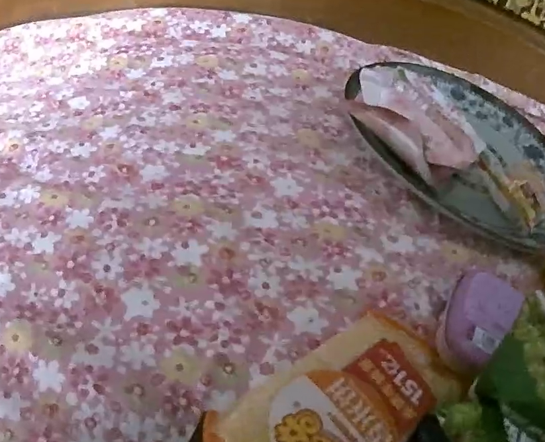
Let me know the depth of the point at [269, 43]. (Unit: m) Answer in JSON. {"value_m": 0.276}
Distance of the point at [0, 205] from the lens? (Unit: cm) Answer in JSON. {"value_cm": 16.0}
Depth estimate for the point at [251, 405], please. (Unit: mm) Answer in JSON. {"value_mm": 84}
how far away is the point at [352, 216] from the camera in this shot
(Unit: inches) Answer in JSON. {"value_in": 7.2}
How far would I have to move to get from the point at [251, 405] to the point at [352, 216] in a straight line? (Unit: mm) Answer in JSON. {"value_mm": 116}
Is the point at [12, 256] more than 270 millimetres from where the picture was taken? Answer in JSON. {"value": false}
